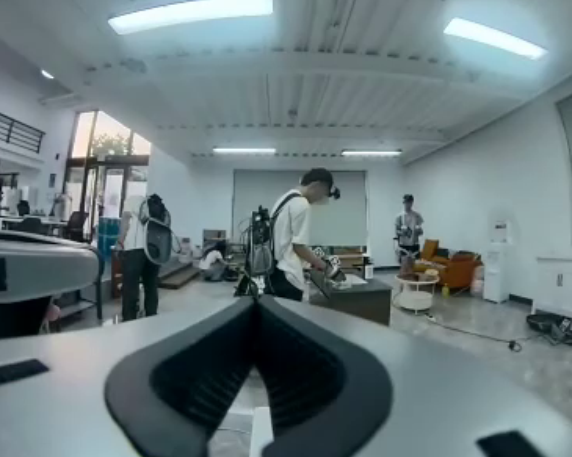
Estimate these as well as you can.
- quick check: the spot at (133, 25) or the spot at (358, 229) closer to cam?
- The spot at (133, 25).
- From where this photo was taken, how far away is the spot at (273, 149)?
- Roughly 4.24 meters.
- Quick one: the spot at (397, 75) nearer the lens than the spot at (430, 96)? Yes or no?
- Yes.
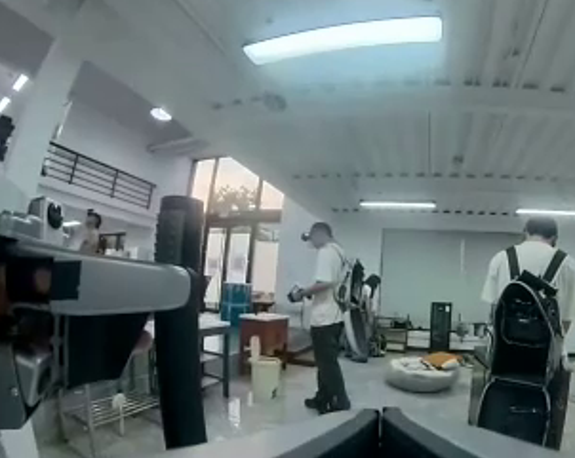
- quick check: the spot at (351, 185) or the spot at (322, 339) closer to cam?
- The spot at (322, 339).
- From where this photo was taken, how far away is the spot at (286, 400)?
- Roughly 2.71 meters.
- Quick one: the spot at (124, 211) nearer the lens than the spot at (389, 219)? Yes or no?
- No.
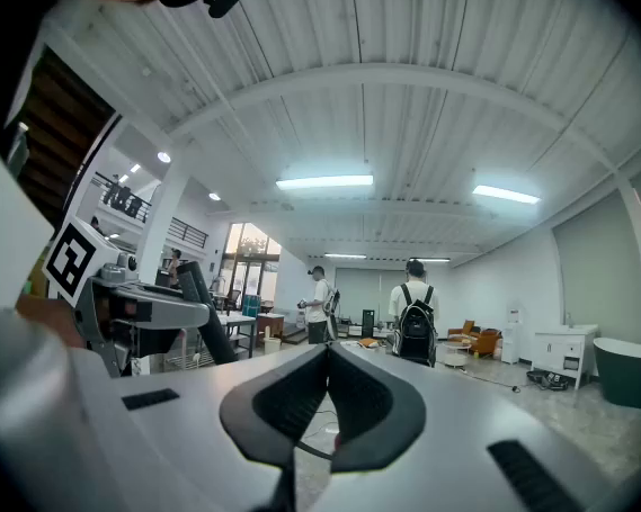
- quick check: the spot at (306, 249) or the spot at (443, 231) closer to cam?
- The spot at (443, 231).
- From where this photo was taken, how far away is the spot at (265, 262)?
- Roughly 7.03 meters.
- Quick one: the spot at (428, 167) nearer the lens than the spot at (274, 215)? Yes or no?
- Yes.
